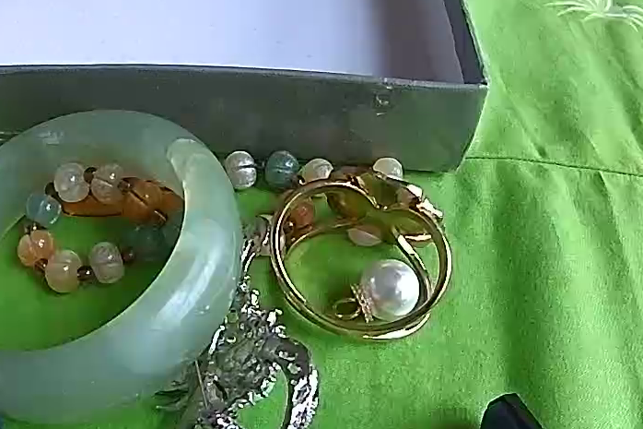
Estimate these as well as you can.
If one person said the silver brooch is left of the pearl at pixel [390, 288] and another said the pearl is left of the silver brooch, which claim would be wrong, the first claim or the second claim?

the second claim

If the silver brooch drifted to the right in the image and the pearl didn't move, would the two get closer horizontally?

yes

